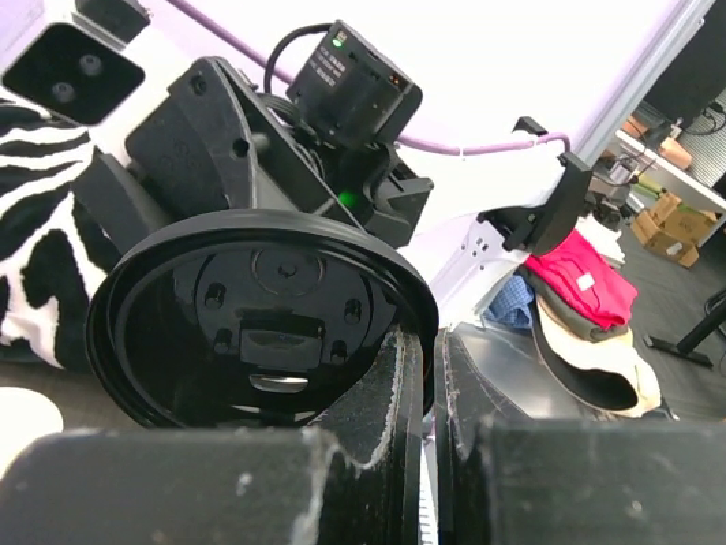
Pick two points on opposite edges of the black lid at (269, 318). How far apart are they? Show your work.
Real size ≈ 8.5 cm
Edges: (89, 318), (437, 318)
Apparent size = 437 − 89 = 348 px
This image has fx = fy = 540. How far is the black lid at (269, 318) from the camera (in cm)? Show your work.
Depth = focal length × real size / apparent size = 540 × 8.5 / 348 = 13.2 cm
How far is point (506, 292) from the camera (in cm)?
108.3
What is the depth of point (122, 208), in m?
0.22
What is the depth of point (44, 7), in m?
0.21
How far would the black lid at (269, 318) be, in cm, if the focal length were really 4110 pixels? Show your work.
Depth = focal length × real size / apparent size = 4110 × 8.5 / 348 = 100.4 cm
